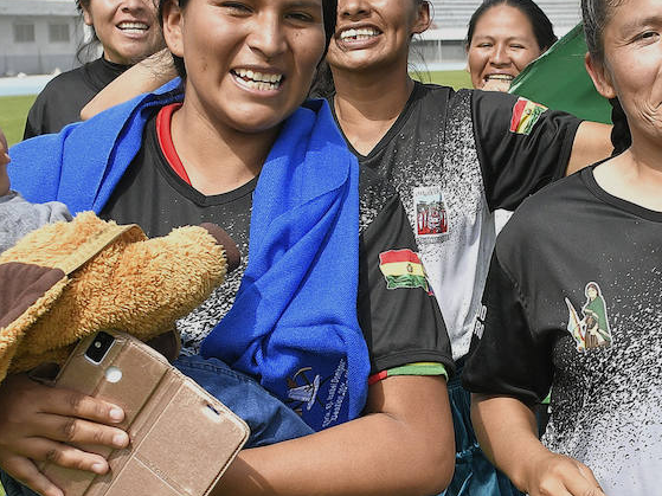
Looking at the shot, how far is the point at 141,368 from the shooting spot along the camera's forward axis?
142cm

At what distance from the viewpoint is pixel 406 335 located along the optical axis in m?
1.61

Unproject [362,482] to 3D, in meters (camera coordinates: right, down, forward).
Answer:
(0.04, 0.30, 1.49)

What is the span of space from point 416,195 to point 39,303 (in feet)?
4.48

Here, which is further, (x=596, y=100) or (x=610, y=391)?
(x=596, y=100)

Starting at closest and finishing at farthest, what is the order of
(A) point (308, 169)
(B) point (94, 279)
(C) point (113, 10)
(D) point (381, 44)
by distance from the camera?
1. (B) point (94, 279)
2. (A) point (308, 169)
3. (D) point (381, 44)
4. (C) point (113, 10)

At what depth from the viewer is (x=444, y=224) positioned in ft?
8.51

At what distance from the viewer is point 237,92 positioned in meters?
1.71

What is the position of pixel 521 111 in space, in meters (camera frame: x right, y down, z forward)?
(0.44, -0.31, 2.66)

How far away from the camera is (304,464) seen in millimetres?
1471

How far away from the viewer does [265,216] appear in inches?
64.5

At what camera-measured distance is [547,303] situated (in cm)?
181

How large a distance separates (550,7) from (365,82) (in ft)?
130

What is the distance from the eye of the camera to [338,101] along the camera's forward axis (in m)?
2.78

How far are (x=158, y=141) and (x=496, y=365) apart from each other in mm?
632

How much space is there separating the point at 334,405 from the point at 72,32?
3672cm

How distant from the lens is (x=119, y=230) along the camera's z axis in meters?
1.42

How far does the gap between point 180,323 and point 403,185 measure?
1.07 m

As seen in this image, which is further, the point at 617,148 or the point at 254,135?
the point at 617,148

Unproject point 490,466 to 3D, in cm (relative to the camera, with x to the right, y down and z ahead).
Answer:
(34, 47, 248)

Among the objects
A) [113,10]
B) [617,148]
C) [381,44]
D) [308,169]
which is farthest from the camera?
[113,10]

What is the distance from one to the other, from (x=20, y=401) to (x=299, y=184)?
0.47 metres
